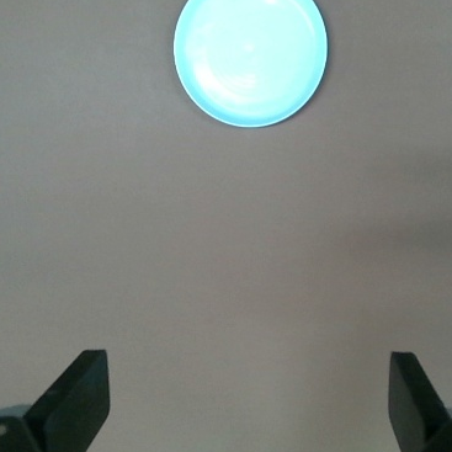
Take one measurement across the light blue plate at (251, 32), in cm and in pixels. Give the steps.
Physical size ≈ 18.5 cm
Edges: (174, 47), (326, 47)
Size in pixels = 326 - 174 = 152 px
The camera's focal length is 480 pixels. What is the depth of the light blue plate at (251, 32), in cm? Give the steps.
Distance = focal length × physical size / size in pixels = 480 × 18.5 / 152 = 58.4 cm
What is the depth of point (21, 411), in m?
0.118
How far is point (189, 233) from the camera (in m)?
0.635
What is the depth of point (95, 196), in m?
0.634
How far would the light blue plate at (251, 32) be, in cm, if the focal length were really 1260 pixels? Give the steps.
Distance = focal length × physical size / size in pixels = 1260 × 18.5 / 152 = 153.4 cm
